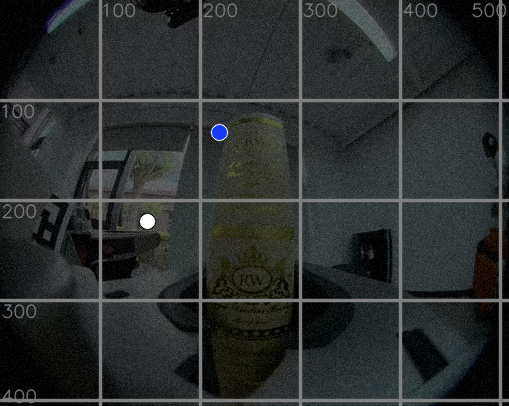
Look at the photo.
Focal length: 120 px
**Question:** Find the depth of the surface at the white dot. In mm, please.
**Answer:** Around 1039 mm.

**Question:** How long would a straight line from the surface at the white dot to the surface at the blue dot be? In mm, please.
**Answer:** My estimate is 1477 mm.

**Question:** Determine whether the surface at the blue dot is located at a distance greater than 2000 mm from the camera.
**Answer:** no

